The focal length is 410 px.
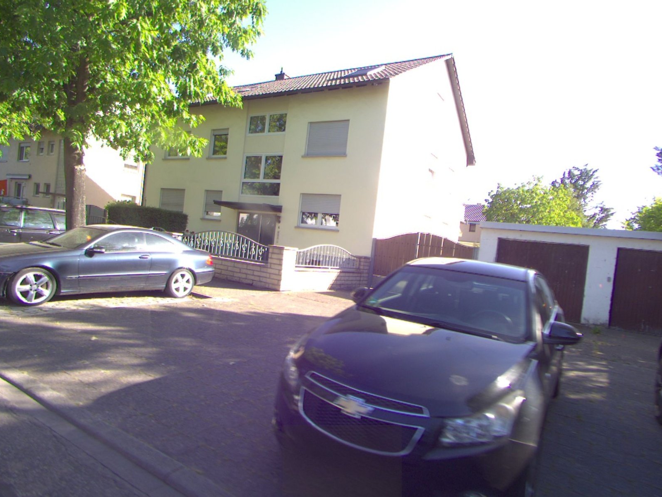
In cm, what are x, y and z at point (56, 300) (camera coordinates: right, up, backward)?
(-487, -89, -744)

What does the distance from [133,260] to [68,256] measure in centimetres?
109

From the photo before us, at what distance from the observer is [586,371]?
19.6ft

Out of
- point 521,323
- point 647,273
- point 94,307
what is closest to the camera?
point 521,323

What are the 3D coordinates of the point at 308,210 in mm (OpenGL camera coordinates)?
(-885, 1489, -16589)

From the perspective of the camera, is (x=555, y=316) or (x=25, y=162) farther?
(x=25, y=162)

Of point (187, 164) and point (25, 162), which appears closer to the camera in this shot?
point (187, 164)

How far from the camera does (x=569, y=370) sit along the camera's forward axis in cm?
594

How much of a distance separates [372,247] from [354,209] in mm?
1589

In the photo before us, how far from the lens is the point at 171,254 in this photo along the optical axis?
8828 millimetres

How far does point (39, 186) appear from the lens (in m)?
29.4

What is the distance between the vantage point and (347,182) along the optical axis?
1554cm

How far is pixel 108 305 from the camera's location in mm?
7487

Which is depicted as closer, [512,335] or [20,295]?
[512,335]

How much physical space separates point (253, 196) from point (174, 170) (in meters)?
5.65

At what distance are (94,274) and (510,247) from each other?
36.1ft

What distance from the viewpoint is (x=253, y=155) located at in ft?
60.5

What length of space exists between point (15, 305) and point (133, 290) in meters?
1.85

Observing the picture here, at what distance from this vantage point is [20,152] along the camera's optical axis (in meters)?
30.7

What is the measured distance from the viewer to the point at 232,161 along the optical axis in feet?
62.3

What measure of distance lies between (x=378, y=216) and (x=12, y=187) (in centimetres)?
3006

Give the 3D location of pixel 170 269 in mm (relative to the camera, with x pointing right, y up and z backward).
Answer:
(-3395, -434, -8782)

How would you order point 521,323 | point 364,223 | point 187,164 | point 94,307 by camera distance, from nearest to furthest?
point 521,323, point 94,307, point 364,223, point 187,164
